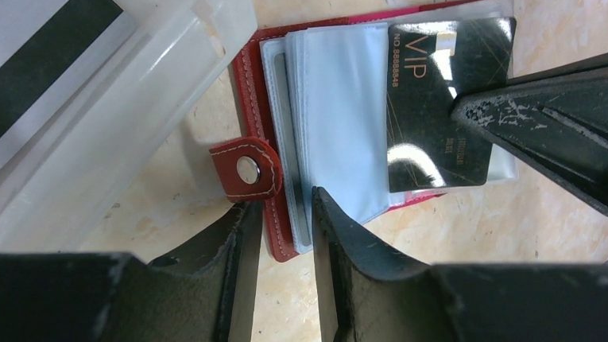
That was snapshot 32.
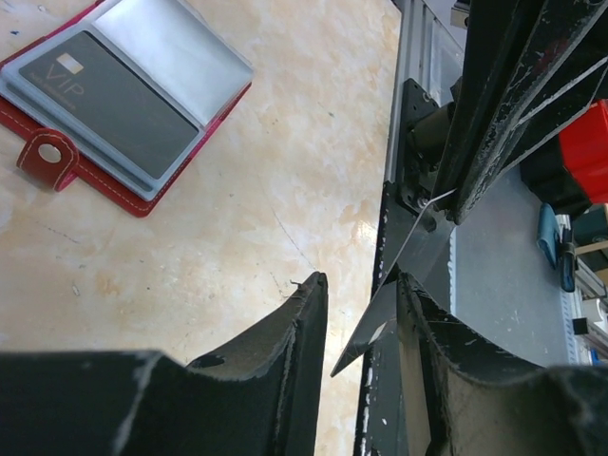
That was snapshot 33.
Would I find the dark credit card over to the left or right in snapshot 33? left
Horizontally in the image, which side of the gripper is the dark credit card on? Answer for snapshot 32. right
